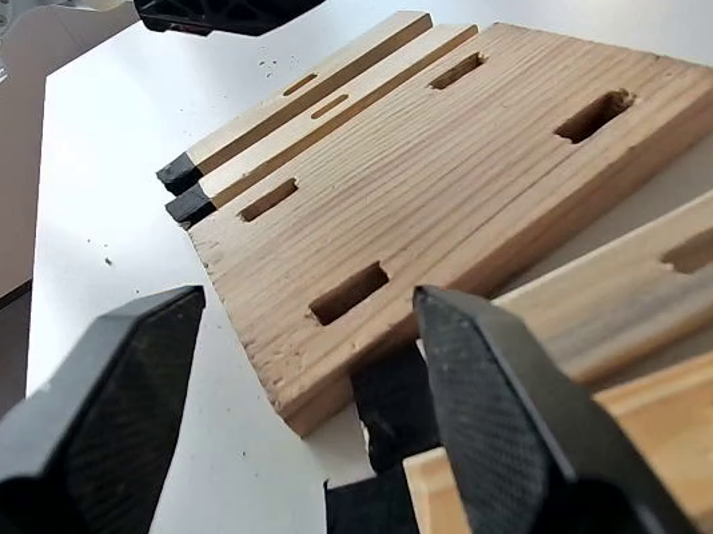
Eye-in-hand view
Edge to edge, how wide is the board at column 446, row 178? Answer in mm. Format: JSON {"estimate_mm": 230}
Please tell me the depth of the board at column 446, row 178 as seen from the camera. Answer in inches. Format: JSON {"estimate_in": 7.5}
